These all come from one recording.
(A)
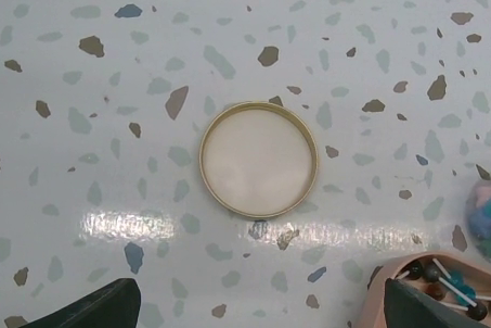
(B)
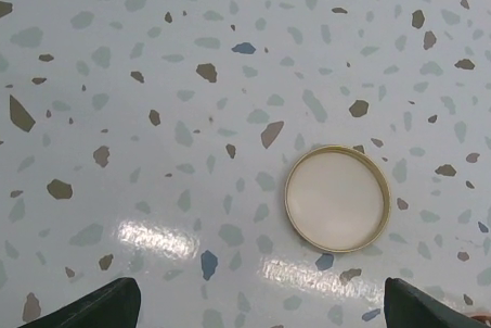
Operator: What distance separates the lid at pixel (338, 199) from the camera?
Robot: 0.339 meters
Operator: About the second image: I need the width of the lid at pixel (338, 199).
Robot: 0.085 meters
